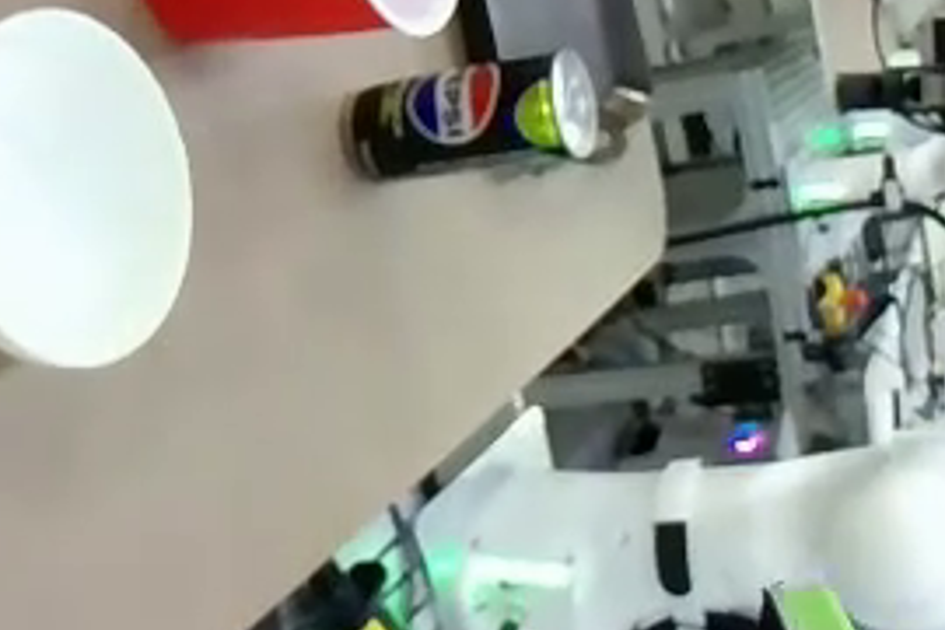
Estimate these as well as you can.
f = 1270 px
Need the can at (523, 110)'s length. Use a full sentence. The length of the can at (523, 110) is about 0.124 m.
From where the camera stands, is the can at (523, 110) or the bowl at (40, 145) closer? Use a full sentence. Looking at the can at (523, 110) and the bowl at (40, 145), the camera sits closer to the bowl.
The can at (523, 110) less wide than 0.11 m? Yep
